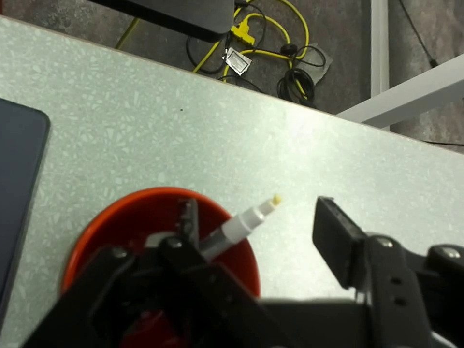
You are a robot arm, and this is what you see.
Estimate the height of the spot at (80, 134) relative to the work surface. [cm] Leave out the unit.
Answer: 0.0
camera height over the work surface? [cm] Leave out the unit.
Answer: 22.4
